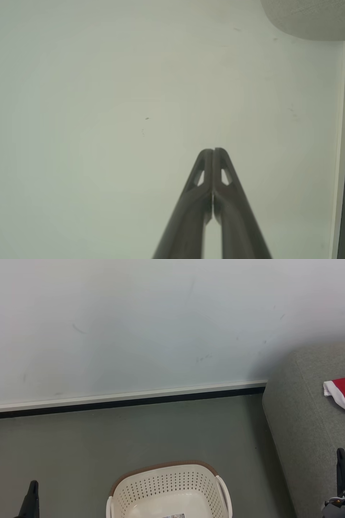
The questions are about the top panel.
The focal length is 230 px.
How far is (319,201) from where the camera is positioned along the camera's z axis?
0.667 meters

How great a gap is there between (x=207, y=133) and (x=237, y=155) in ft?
0.358

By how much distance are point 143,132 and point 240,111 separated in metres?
0.265

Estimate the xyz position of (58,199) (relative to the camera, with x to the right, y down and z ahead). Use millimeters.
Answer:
(-319, 200, 713)

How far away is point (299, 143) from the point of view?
2.047 feet

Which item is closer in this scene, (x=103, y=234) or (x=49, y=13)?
(x=49, y=13)

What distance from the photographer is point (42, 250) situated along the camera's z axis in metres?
0.764

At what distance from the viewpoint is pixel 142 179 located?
2.237 feet

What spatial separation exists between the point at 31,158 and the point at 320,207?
87.1 cm

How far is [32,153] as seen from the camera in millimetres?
681

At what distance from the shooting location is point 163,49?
1.931 ft

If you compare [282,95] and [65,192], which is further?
[65,192]

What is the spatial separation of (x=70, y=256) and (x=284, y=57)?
863 mm

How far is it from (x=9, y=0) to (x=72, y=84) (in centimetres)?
21.0

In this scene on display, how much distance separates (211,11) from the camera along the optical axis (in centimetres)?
55.7

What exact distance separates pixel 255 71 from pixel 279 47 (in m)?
0.084

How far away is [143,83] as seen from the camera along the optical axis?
0.613 m

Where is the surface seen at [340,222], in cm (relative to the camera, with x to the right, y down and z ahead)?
(56.9, 31.7, 66.5)

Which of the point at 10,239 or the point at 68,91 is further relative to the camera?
the point at 10,239

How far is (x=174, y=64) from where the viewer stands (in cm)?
59.5

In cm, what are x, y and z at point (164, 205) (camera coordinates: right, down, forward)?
(-2.4, 22.8, 70.0)
